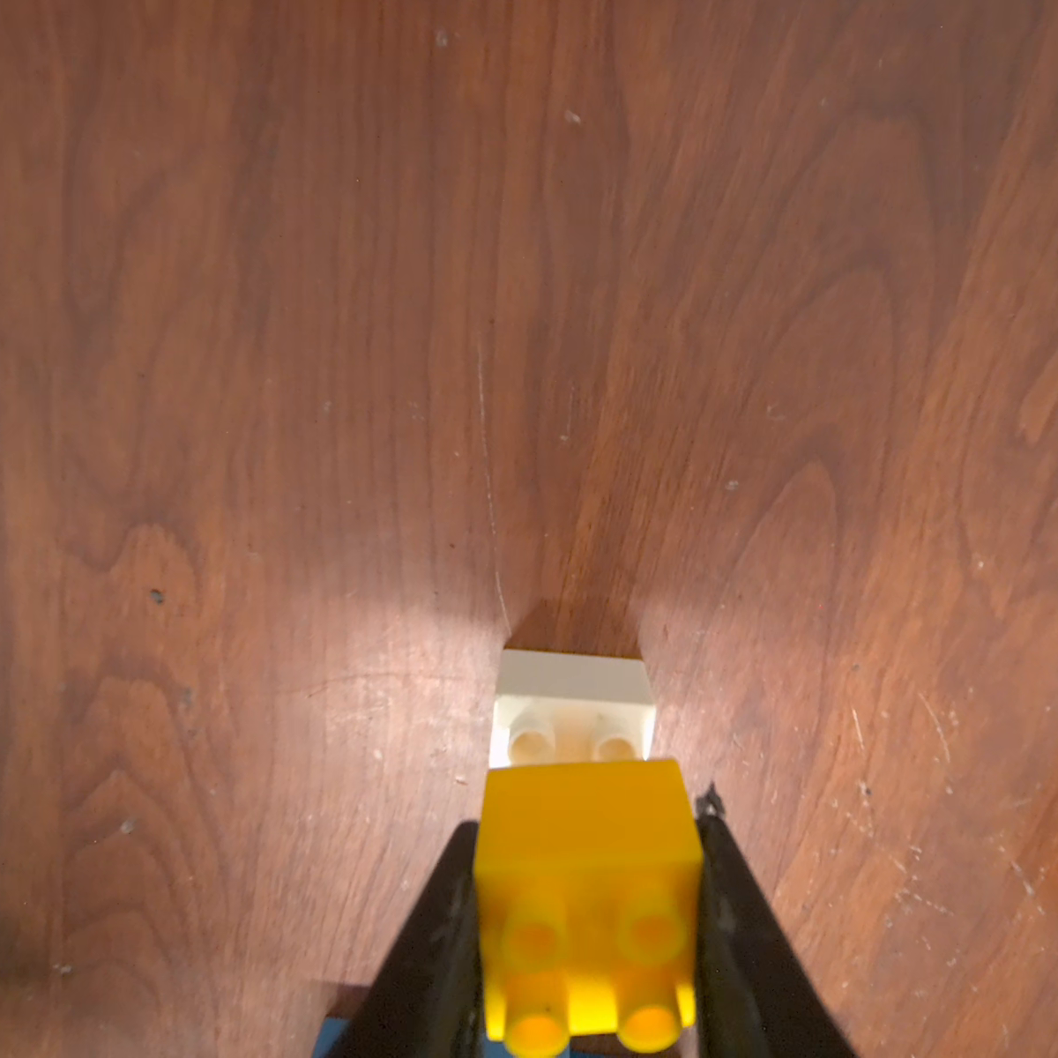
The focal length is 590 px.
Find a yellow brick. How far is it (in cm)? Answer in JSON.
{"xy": [586, 868], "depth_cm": 7.6}
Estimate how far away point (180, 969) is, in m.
0.142
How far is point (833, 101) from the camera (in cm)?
11.2
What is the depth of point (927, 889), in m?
0.155
